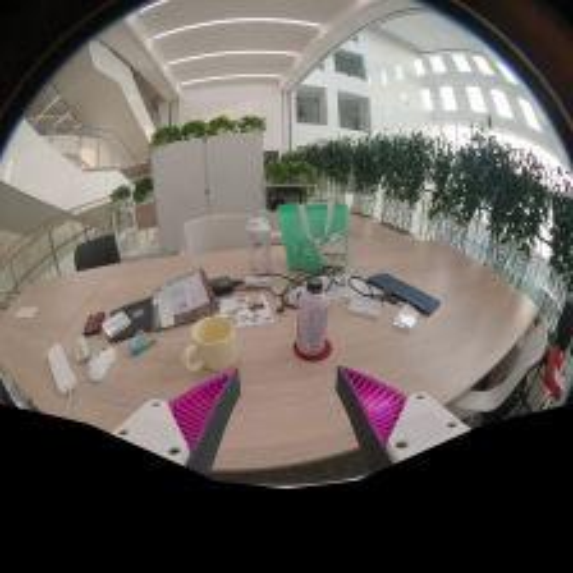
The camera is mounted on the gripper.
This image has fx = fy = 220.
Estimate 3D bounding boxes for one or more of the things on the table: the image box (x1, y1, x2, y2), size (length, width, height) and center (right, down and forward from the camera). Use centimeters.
- yellow mug: [182, 317, 238, 371]; [12.2, 9.5, 7.8]; [-16.7, 12.6, 45.3] cm

